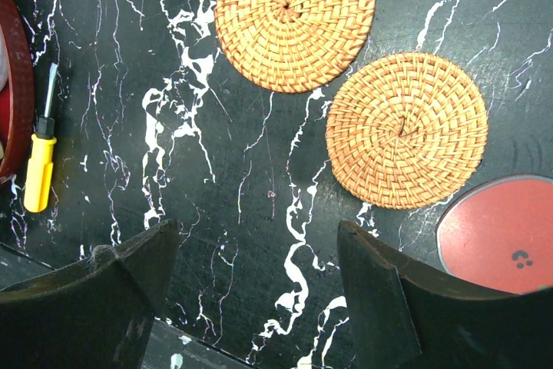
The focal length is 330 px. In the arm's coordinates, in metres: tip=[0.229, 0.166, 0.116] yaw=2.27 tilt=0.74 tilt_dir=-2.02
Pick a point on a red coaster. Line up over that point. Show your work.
Red coaster: pixel (517, 231)
Where the gripper would land: (308, 183)
Error right in the image ≈ 0.134 m
Error up in the image ≈ -0.022 m
Image right, in the arm's axes = (cos(yaw), sin(yaw)) = (cos(2.27), sin(2.27)) = (-0.644, 0.765)
Image up, in the arm's axes = (-sin(yaw), cos(yaw)) = (-0.765, -0.644)
Move = error right × image right + error up × image up = 0.134 × (-0.644, 0.765) + (-0.022) × (-0.765, -0.644) = (-0.069, 0.117) m
Target = tip + move = (0.229, 0.166) + (-0.069, 0.117) = (0.160, 0.283) m
Distance to move = √((-0.069)² + 0.117²) = 0.136 m
Lined up before the move (within 0.02 m)? 0.136 ≥ 0.02, so no
